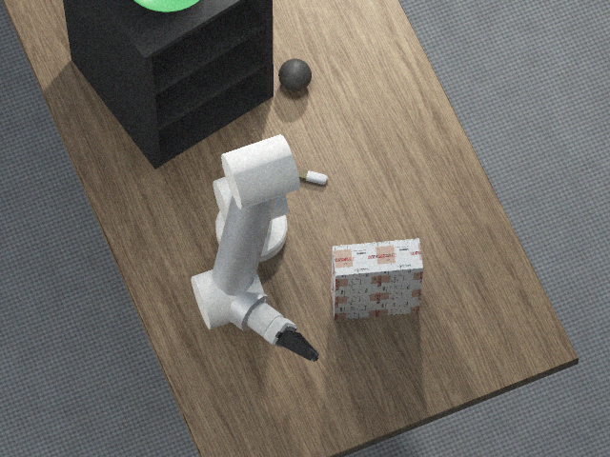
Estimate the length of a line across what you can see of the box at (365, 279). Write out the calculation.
Real size ~ 17.1 cm
Edges: (331, 283), (421, 275)
Size in pixels = sqrt((421 - 331)**2 + (283 - 275)**2) = 90 px
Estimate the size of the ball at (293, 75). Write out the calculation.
Real size ~ 6.5 cm
Edges: (278, 75), (311, 75)
Size in pixels = 311 - 278 = 33 px
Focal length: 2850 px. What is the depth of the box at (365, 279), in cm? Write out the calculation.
Distance = focal length * real size / size in pixels = 2850 * 17.1 / 90 = 541.5 cm
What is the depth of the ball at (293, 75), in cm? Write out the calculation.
Distance = focal length * real size / size in pixels = 2850 * 6.5 / 33 = 561.4 cm
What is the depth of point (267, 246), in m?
5.54
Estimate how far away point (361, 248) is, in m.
5.35
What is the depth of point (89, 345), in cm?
637.6
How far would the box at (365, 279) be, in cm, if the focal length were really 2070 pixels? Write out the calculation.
Distance = focal length * real size / size in pixels = 2070 * 17.1 / 90 = 393.3 cm
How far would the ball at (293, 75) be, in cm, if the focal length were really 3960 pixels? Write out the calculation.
Distance = focal length * real size / size in pixels = 3960 * 6.5 / 33 = 780.0 cm
